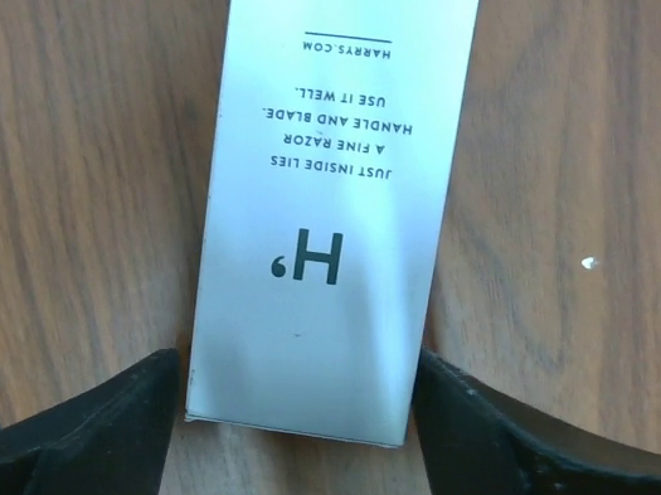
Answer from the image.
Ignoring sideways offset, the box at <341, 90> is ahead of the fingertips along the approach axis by 2.7 cm.
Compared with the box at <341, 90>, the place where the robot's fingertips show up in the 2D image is lower.
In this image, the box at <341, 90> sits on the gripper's right.
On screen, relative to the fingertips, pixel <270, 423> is lower.
